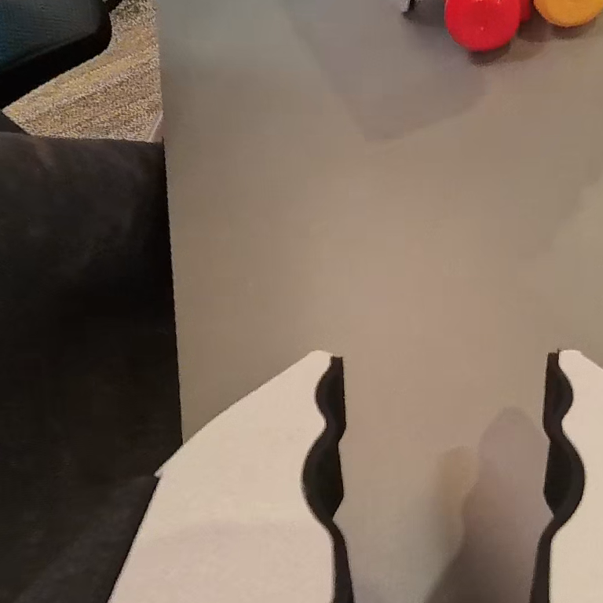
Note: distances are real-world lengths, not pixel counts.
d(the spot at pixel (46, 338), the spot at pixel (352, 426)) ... 0.106 m
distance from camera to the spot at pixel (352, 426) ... 0.186 m
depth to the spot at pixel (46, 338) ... 0.229 m
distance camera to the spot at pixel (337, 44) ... 0.294 m
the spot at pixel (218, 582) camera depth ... 0.075 m
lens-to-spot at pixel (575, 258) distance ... 0.185 m
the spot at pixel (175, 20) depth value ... 0.355 m
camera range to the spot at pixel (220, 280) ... 0.244 m
